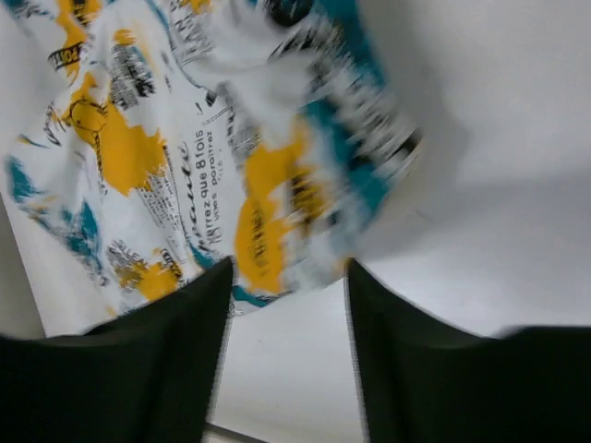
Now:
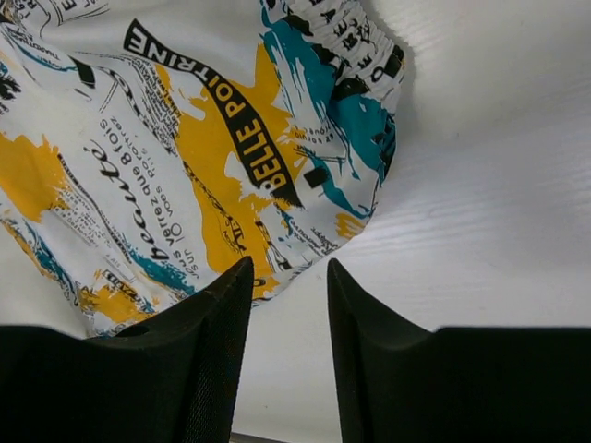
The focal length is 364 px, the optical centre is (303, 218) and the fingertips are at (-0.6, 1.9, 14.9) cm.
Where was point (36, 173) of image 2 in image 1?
[137, 156]
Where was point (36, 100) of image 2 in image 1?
[162, 102]
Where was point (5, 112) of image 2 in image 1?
[135, 105]
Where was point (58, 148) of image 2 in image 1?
[166, 141]
